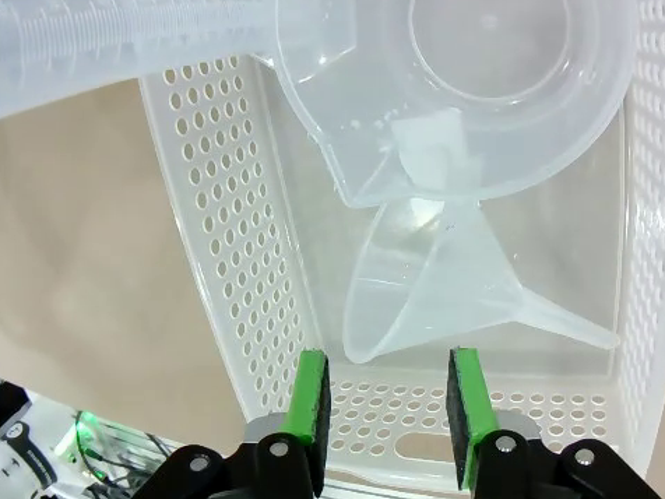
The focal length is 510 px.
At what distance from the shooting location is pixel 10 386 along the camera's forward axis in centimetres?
193.6

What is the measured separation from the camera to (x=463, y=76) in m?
0.23

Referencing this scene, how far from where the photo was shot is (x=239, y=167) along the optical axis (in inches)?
10.13

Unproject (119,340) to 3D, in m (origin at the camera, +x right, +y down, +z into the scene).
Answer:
(-0.193, 0.081, 0.425)

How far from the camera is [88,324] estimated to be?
43.5 cm

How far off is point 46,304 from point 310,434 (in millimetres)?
446

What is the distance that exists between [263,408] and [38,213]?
27.9cm

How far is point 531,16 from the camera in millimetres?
202

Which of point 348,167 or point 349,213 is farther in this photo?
point 349,213

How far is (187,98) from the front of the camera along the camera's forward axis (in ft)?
0.73

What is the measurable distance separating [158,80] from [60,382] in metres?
0.45

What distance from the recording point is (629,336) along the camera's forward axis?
0.23m

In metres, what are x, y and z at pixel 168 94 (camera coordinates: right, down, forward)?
(-0.074, -0.069, 0.211)

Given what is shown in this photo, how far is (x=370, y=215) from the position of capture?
0.911 feet

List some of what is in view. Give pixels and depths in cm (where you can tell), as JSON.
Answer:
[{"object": "tall graduated cylinder", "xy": [48, 42], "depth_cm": 11.7}, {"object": "clear funnel", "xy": [437, 288]}, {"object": "clear beaker", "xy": [479, 35]}]

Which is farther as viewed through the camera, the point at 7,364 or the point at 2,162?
the point at 7,364

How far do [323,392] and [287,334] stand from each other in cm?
17.3
